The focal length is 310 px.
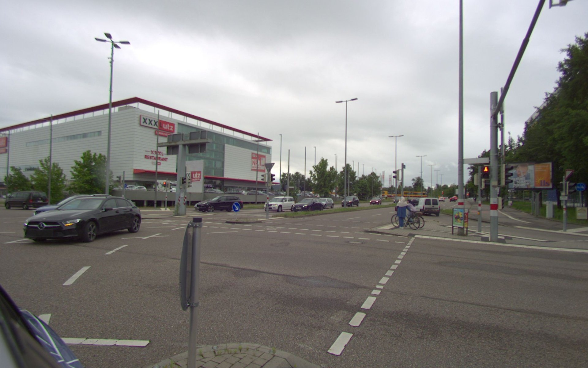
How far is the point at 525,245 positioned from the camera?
1223 centimetres

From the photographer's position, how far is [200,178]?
40.2 meters

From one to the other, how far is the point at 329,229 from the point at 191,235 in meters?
7.24

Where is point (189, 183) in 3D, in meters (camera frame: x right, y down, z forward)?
(-8.24, 0.03, 25.04)

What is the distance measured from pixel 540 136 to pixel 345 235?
4008 centimetres

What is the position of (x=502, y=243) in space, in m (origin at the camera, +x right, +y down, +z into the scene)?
(8.90, 2.43, 12.75)

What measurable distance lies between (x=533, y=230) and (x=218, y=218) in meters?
21.9

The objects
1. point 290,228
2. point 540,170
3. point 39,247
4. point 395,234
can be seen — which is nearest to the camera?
point 39,247

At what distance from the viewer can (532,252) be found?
10.5m

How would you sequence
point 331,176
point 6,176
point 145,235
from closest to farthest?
1. point 145,235
2. point 6,176
3. point 331,176

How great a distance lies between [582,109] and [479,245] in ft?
99.3

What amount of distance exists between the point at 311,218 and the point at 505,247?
13156mm

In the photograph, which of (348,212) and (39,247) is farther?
(348,212)

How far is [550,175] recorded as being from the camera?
1167 inches

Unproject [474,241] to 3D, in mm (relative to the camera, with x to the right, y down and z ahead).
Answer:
(7784, 2375, 12833)

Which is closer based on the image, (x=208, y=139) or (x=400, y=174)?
(x=400, y=174)

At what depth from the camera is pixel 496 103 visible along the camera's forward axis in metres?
13.0

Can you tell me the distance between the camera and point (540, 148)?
37.6 m

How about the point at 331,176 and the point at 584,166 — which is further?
the point at 331,176

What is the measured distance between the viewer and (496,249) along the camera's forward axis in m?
10.8

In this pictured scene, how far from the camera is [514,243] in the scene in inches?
490

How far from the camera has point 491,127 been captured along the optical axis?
1312 cm

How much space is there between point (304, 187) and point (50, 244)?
54.1 metres
